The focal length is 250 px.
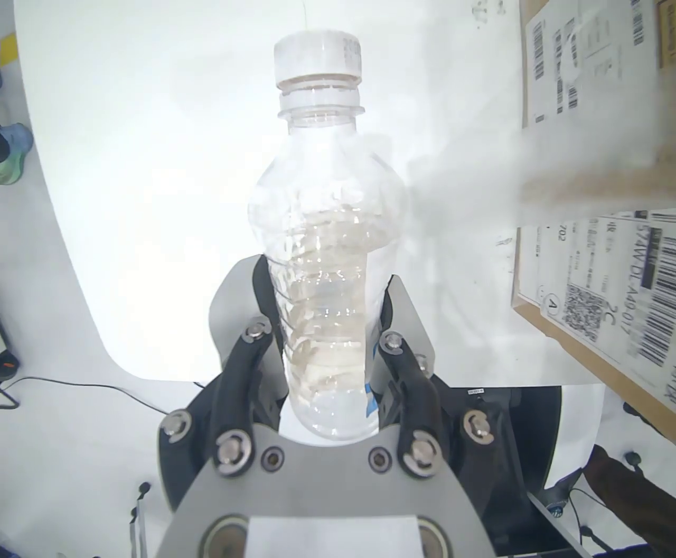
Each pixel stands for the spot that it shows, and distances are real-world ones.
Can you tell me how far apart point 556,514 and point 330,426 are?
1083 mm

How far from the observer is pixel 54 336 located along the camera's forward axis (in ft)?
3.63

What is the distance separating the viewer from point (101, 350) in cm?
110.3

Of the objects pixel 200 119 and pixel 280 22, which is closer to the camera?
pixel 280 22

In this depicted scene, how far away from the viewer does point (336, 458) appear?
5.7 centimetres

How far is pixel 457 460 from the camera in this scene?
2.47 inches

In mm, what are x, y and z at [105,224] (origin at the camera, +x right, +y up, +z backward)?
(-222, 56, -239)

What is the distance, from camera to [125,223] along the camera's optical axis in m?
0.24

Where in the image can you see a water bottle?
(322, 238)

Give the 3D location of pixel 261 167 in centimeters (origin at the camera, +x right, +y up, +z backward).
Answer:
(-5.5, 9.3, -20.6)

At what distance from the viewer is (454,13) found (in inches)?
6.21

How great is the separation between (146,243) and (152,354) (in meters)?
0.13

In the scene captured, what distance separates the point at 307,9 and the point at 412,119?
108 mm

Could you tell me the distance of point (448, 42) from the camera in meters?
0.16

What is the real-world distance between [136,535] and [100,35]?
225.6cm

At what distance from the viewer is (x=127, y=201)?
22.8 cm

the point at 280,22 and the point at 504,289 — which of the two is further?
the point at 504,289

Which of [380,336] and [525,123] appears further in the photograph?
[525,123]
